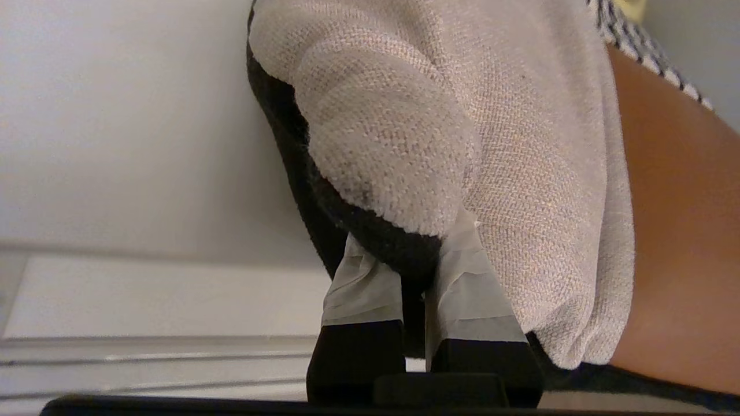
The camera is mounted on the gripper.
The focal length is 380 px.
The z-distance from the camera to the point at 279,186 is 28 centimetres.
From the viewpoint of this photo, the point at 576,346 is 16 centimetres away.
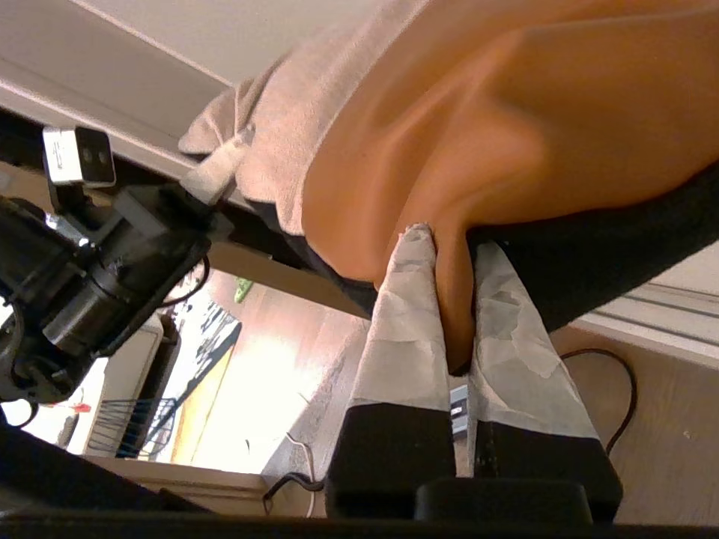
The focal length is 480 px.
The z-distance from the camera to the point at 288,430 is 192 centimetres.
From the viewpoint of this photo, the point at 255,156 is 32 centimetres away.
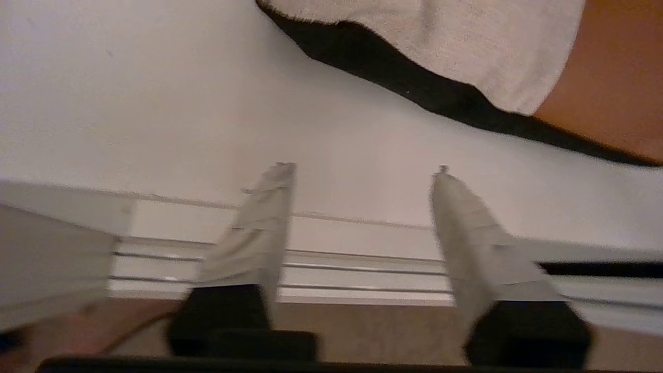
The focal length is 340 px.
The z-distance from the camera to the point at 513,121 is 28 centimetres.
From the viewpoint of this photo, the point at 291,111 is 28 centimetres away.
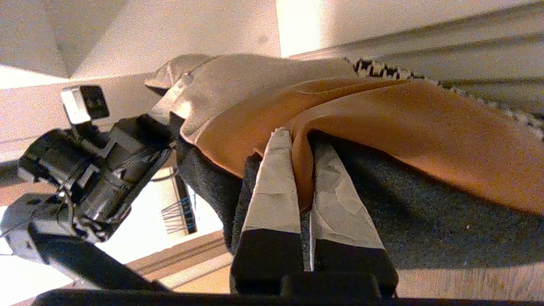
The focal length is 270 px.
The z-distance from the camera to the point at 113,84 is 53 centimetres.
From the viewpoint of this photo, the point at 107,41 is 50 centimetres away.
